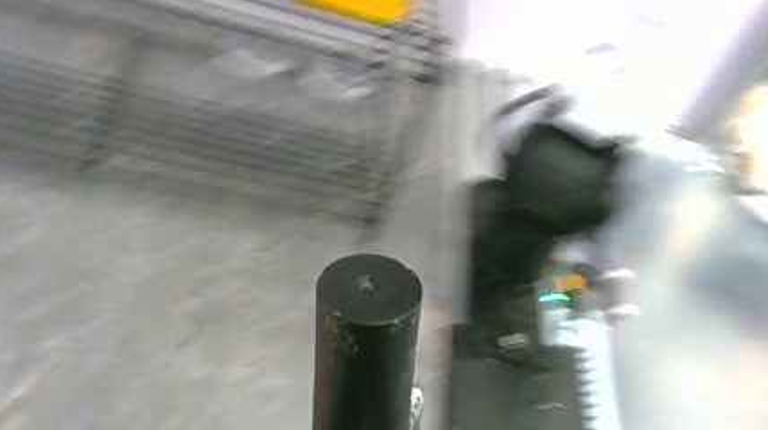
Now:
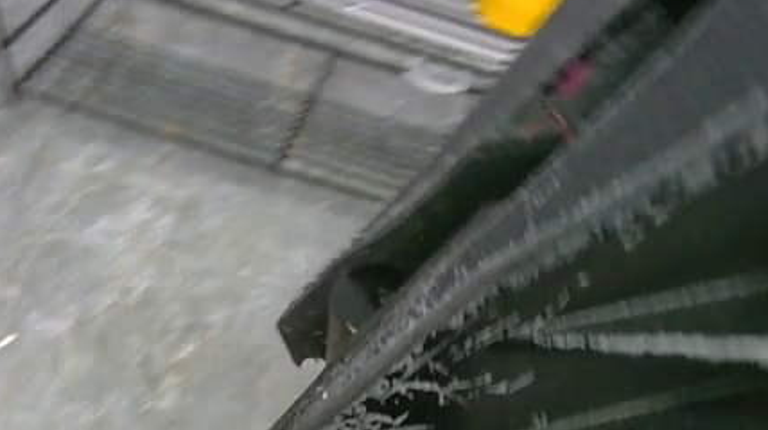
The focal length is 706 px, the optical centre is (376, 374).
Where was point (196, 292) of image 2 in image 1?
[23, 318]
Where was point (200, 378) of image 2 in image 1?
[45, 415]
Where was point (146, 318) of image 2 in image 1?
out of view
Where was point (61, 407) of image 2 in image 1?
out of view
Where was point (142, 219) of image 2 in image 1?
out of view
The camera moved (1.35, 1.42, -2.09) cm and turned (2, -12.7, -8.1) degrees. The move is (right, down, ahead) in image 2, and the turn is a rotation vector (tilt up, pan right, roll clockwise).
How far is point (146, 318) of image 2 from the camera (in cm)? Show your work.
In image 1: out of view, so can't triangulate
Estimated depth ≈ 46.2 cm
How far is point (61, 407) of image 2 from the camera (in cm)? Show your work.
In image 1: out of view, so can't triangulate
Estimated depth ≈ 41.5 cm
